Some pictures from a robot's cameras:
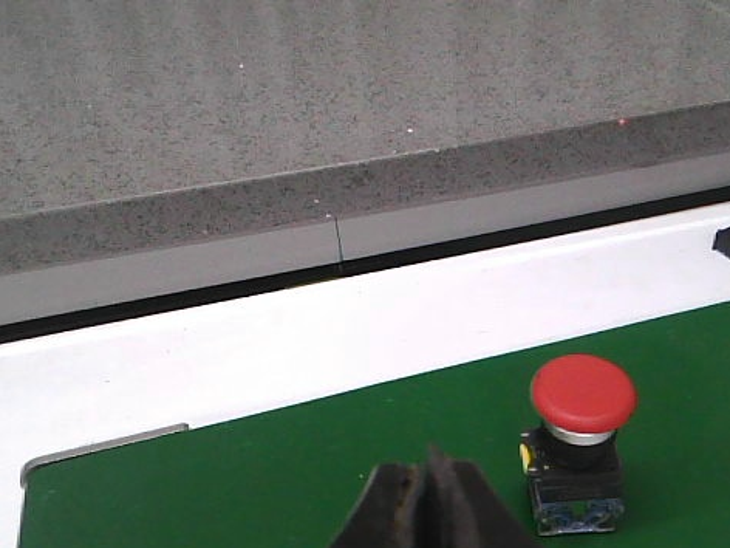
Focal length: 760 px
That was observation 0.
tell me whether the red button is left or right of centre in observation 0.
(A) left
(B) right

(B) right

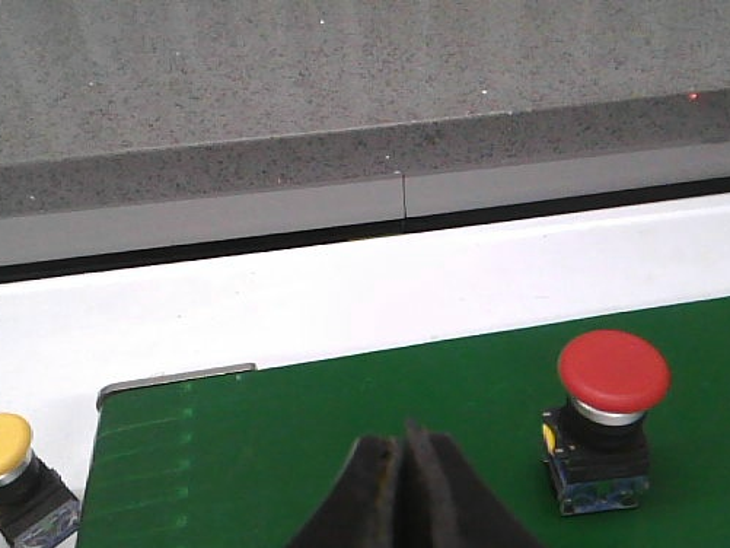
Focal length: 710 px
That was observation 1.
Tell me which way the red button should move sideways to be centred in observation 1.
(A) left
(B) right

(A) left

